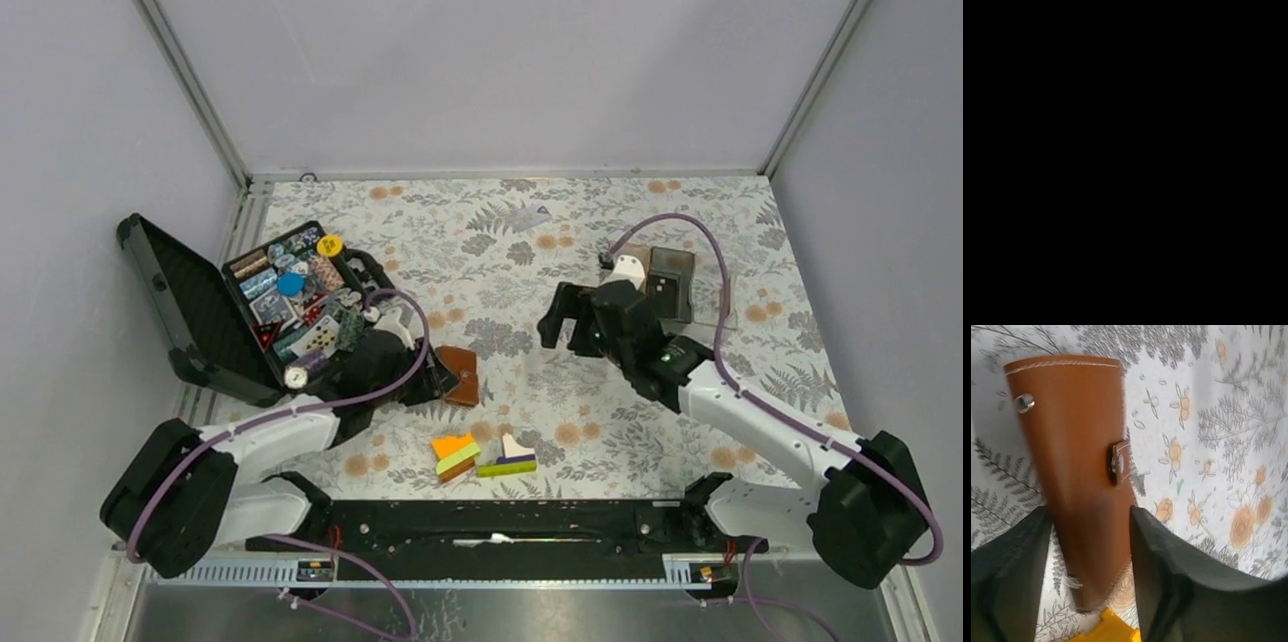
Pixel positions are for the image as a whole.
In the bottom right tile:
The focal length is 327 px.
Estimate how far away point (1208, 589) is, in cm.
4.9
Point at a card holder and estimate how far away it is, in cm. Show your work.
Location: (1075, 471)
Endpoints: (1062, 355), (1086, 612)
Apparent span = √((1086 - 1062)² + (612 - 355)²) = 258 px
Physical span ≈ 11.3 cm
Distance = focal length · physical span / apparent span = 327 · 11.3 / 258 = 14.3 cm
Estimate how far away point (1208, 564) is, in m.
0.08
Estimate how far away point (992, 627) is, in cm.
6.5
